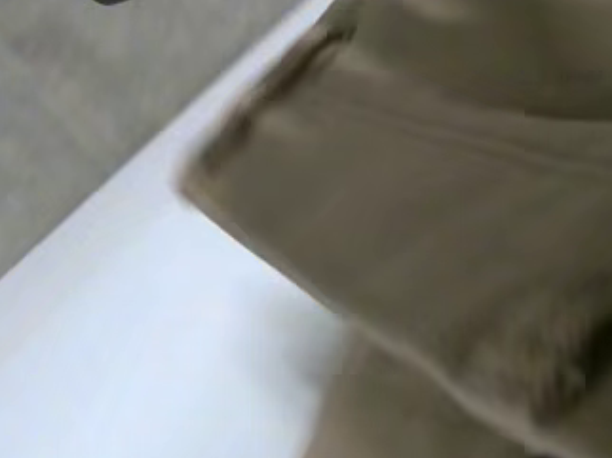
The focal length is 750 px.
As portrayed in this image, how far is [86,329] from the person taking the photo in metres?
0.385

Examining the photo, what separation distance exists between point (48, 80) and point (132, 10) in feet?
0.274

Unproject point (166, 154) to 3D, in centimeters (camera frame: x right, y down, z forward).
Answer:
(-9.9, -5.4, 55.1)

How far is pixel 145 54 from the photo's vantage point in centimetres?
60.6

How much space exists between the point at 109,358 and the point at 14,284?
23.4cm

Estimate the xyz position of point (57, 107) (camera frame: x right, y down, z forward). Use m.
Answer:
(-0.185, -0.093, 0.586)

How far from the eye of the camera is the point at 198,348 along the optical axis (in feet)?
0.974

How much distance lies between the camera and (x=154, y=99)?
61.6 cm

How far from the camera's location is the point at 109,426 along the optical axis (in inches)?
11.71

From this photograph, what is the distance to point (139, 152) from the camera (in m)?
0.606

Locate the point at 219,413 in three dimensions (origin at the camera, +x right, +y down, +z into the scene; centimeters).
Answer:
(-2.7, 6.0, 25.5)

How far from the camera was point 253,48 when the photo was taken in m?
0.635

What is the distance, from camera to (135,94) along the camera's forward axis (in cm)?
60.9

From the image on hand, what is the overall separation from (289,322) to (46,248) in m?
0.351

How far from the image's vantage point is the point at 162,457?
258mm
